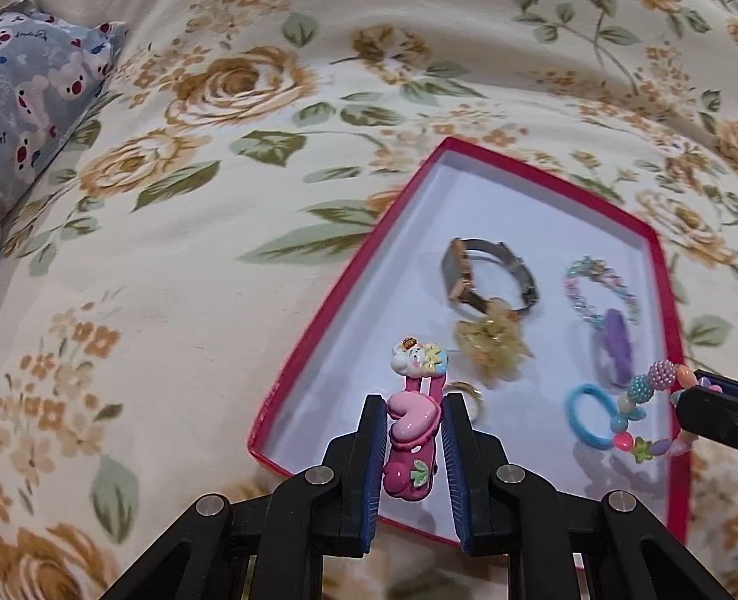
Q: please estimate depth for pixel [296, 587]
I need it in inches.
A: 1.9 inches.
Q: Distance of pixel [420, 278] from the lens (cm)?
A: 22.3 centimeters.
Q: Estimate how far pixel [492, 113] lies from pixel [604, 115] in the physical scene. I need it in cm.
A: 19.5 centimeters.
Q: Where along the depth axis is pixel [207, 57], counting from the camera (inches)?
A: 13.8 inches.
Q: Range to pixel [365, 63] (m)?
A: 0.386 meters.
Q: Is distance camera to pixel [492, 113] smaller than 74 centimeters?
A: Yes.
